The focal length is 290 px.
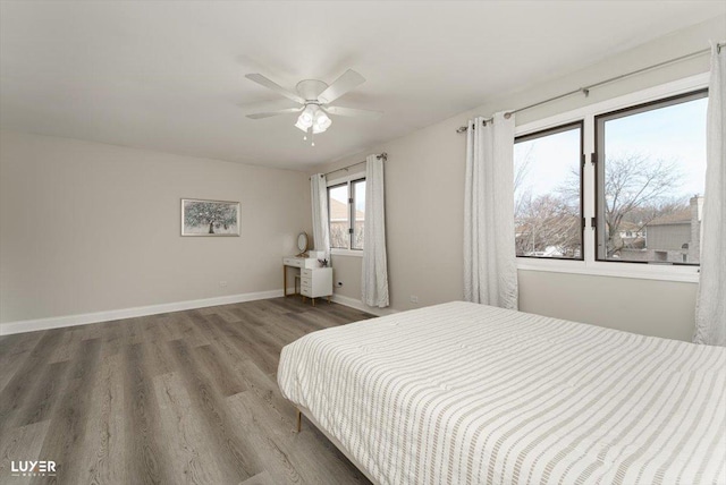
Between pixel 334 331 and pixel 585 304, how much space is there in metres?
2.10

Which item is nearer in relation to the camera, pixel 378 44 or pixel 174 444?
pixel 174 444

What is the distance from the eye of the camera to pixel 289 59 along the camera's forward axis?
88.4 inches

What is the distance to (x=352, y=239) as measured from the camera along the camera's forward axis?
5.14m

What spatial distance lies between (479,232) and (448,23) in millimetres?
1811

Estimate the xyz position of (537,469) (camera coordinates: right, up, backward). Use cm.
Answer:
(44, -58, -75)

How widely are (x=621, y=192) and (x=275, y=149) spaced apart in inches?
164

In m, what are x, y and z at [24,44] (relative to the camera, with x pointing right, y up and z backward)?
(-2.33, 1.36, -2.02)

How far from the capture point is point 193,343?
323cm

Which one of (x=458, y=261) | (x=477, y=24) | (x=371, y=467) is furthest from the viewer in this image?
(x=458, y=261)

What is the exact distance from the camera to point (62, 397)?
2.16 m

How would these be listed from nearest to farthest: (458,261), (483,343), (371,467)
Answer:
(371,467) < (483,343) < (458,261)

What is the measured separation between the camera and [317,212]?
5520 mm

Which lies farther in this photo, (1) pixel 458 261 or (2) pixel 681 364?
(1) pixel 458 261

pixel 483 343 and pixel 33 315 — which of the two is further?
pixel 33 315

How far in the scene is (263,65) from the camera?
232 centimetres

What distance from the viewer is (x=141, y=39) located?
200 cm

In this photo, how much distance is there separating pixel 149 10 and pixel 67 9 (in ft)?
1.53

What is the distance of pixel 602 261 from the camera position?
7.77ft

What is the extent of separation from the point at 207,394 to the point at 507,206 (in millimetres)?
2993

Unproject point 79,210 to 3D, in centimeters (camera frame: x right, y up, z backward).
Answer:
(-385, 44, -401)

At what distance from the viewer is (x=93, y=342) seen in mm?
3283

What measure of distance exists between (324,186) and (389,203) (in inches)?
67.0
